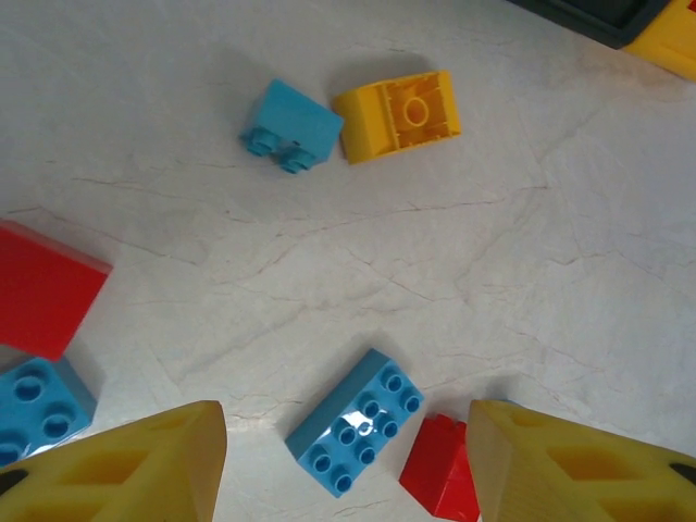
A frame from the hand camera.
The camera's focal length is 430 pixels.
How far do I shift left or right to line up with the narrow blue brick seen at column 47, row 405? Use cm. Number only. Positive means right.
-10.3

Along the gripper's forward direction, how far do the fingertips have left to the narrow blue brick seen at column 47, row 405? Use cm. Number only.
4.2

